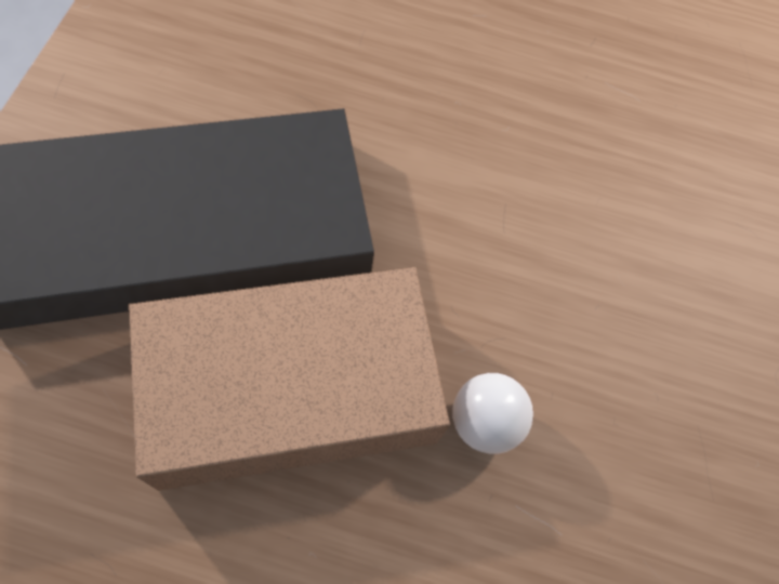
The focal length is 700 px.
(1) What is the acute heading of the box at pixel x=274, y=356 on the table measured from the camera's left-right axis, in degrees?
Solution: About 10 deg
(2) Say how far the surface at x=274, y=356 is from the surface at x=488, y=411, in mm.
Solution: About 113mm
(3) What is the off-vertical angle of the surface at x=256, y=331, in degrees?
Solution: About 90 deg
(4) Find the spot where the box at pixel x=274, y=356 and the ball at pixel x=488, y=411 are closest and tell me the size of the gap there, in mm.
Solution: About 8mm
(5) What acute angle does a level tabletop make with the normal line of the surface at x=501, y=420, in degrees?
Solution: About 66 deg
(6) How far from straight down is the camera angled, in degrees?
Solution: About 24 deg
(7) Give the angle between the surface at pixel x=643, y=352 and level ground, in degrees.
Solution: About 0 deg
